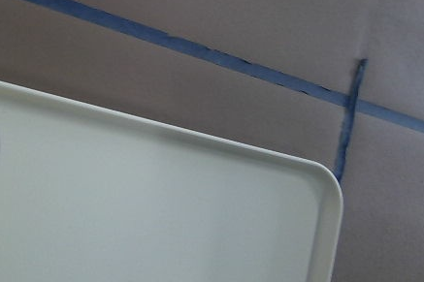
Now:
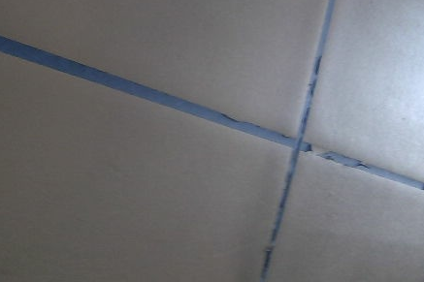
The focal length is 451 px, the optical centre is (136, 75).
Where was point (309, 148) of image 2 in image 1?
out of view
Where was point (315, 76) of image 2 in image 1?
out of view
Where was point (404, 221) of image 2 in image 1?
out of view
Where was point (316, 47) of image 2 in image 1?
out of view
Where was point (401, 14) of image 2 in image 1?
out of view
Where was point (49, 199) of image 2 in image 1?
out of view
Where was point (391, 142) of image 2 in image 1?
out of view
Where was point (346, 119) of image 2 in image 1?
out of view
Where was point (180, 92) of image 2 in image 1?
out of view
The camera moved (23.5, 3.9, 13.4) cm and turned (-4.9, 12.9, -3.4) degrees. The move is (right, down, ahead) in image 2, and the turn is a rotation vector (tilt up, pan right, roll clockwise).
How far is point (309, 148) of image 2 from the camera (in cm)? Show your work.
Same point in image 1: out of view, so can't triangulate
Estimated depth: about 48.3 cm
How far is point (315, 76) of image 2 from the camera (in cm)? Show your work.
Same point in image 1: out of view, so can't triangulate
Estimated depth: about 48.3 cm
